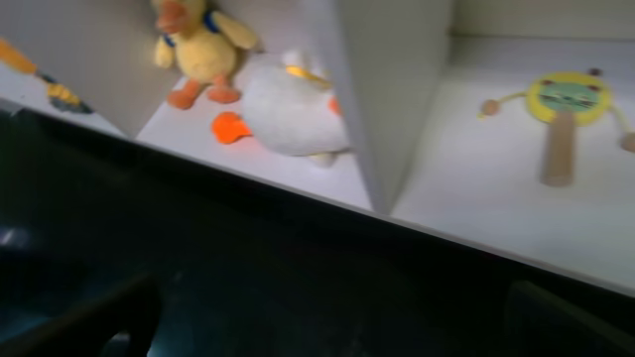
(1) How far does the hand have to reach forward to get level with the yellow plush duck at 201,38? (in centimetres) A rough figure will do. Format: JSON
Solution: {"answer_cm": 30}
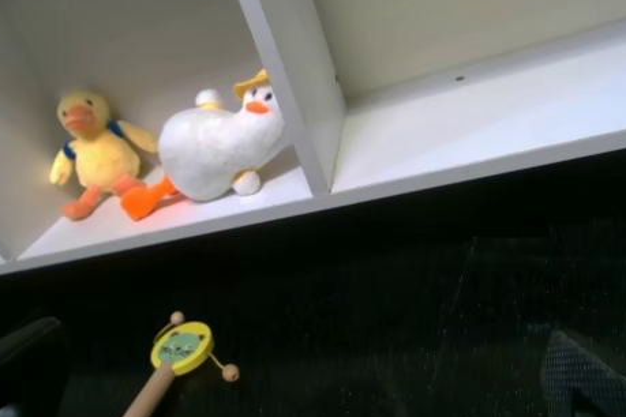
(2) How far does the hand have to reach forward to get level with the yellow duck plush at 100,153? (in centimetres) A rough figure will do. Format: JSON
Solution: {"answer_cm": 35}
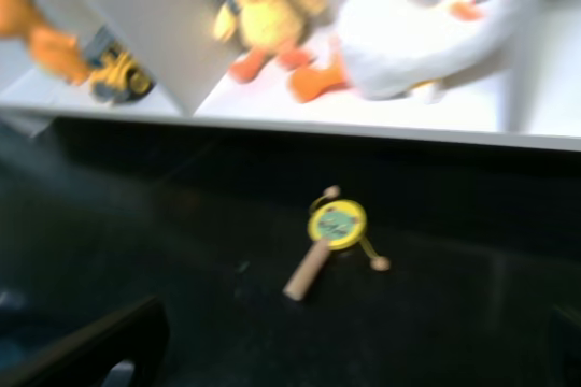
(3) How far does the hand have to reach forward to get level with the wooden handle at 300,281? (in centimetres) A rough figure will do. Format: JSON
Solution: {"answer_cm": 16}
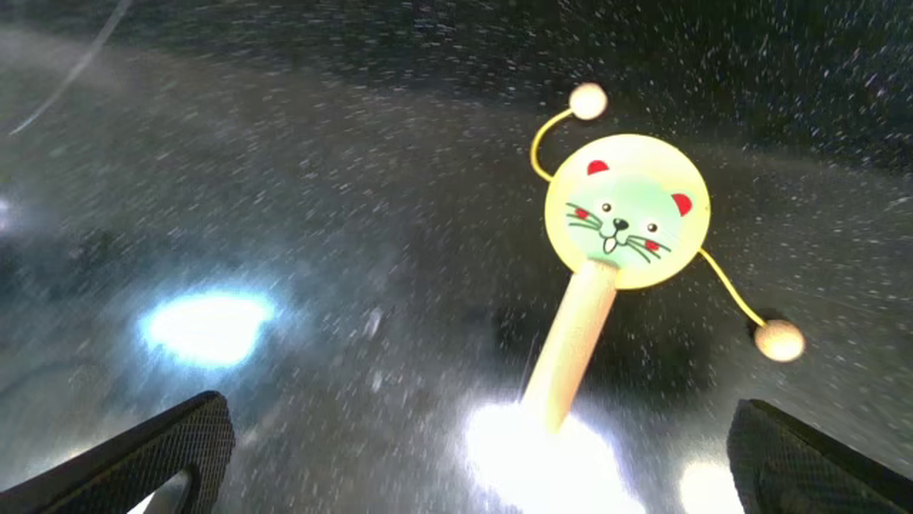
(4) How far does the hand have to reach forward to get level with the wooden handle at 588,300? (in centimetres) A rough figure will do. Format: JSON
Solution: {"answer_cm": 5}
